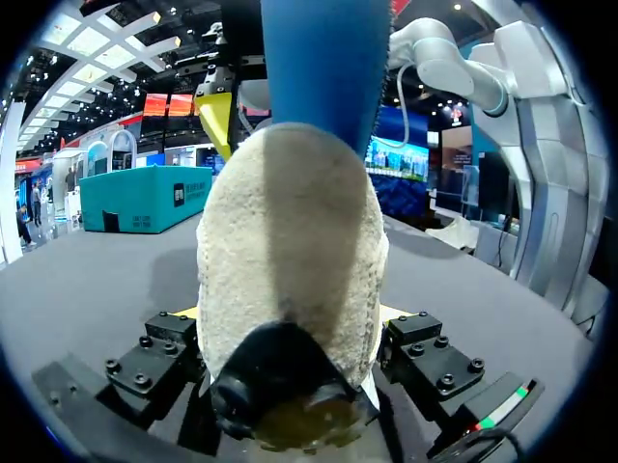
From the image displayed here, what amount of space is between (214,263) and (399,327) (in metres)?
0.068

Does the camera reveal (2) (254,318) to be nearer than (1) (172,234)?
Yes

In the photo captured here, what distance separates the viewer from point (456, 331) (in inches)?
4.77

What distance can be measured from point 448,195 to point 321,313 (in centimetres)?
535.4

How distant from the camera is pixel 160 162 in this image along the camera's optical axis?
13.606 feet

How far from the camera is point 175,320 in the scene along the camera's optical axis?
6.6 centimetres

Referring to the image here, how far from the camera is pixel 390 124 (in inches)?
82.58

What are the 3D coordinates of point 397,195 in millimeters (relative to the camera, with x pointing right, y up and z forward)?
(1216, 461, 2407)

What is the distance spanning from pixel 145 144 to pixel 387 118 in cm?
576.4

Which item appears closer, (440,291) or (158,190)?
(440,291)

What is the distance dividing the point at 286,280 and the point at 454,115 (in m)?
5.696

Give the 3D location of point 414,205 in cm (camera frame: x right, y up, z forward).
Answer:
(152.2, 34.3, 247.2)

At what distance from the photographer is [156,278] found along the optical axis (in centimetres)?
18.9

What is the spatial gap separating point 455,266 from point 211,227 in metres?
0.330

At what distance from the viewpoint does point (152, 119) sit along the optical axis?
3786 millimetres

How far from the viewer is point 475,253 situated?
0.826m

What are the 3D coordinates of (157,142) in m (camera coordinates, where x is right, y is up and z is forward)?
(-3.863, 2.373, 4.062)

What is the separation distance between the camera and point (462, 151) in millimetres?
3401

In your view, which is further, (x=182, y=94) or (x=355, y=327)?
(x=182, y=94)

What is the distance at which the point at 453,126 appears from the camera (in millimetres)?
3472

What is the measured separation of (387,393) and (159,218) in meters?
0.445

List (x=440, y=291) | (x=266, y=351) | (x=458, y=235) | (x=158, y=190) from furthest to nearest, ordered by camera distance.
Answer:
(x=458, y=235), (x=158, y=190), (x=440, y=291), (x=266, y=351)

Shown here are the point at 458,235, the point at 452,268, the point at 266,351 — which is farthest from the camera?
the point at 458,235
